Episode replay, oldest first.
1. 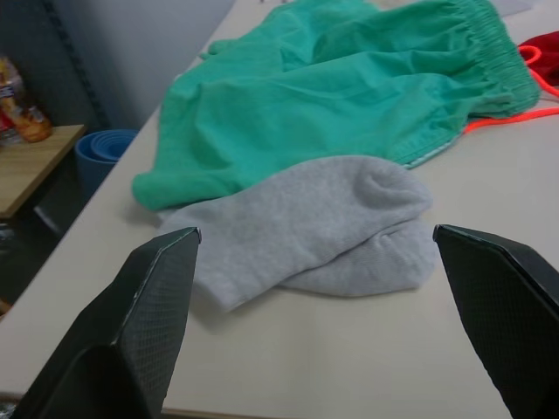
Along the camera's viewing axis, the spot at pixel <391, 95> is 28 centimeters out.
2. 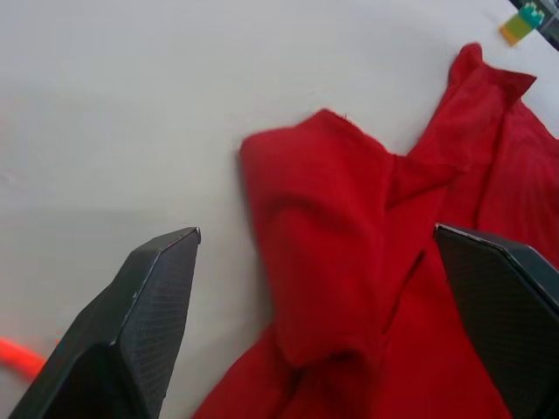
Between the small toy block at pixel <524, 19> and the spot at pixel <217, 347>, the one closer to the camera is the spot at pixel <217, 347>.
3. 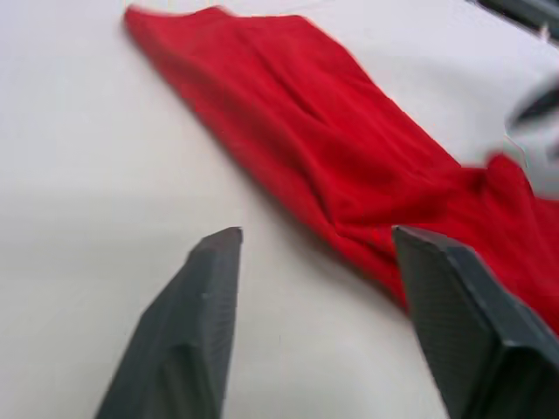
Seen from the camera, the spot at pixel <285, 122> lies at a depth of 18 centimeters.
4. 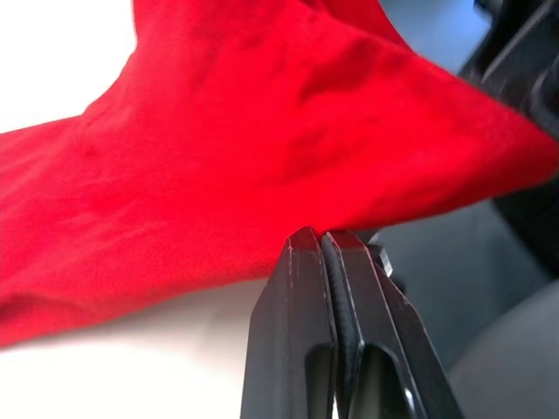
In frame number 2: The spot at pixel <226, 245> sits 14 centimeters from the camera.
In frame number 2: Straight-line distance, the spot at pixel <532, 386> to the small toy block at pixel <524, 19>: 53 centimeters.
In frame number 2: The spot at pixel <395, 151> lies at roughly 21 centimeters from the camera.
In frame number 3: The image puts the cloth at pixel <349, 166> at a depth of 17 centimeters.
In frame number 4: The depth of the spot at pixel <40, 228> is 17 centimeters.
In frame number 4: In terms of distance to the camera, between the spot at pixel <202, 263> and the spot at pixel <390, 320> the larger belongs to the spot at pixel <202, 263>.
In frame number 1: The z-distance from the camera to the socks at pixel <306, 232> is 19 centimeters.
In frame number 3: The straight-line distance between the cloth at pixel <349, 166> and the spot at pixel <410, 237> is 9 centimeters.
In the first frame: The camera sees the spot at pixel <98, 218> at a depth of 25 centimeters.
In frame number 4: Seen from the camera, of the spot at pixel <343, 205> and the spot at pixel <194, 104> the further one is the spot at pixel <194, 104>.
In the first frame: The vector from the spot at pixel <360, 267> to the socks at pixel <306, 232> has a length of 4 centimeters.
